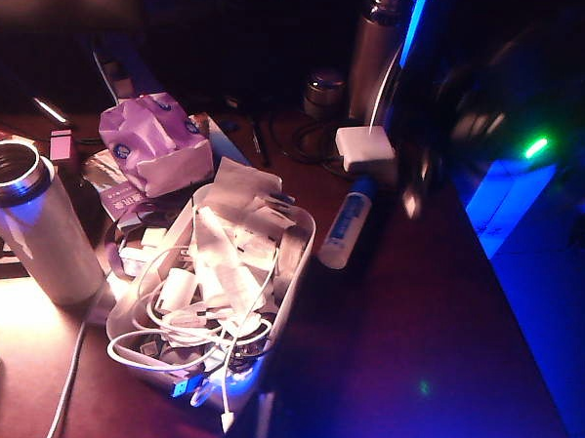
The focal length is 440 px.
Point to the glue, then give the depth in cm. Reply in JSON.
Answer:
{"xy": [346, 231], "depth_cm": 57.8}

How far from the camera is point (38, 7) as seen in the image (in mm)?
630

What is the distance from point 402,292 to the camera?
1.834 ft

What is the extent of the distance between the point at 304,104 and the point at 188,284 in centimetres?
41.4

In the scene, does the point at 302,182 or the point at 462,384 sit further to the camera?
the point at 302,182

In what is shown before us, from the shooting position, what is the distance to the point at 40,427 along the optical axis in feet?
1.442

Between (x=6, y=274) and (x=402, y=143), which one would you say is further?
(x=402, y=143)

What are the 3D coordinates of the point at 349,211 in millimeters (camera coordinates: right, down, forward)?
(77, -11, 597)

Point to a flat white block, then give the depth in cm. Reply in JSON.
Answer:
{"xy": [365, 145], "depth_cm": 68.4}

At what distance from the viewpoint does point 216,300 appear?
0.450 metres

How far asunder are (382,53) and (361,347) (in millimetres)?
423

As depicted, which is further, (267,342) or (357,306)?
(357,306)

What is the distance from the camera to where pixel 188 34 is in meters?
0.835

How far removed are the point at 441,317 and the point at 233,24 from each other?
25.01 inches

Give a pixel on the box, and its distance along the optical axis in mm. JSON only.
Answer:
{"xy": [291, 269], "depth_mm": 482}

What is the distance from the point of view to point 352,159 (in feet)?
2.179

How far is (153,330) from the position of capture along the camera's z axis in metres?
0.432

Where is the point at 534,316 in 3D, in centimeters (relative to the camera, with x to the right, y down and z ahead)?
(76.7, 30.9, 138.3)

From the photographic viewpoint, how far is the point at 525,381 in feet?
1.621

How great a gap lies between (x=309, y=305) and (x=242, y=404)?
14.4cm
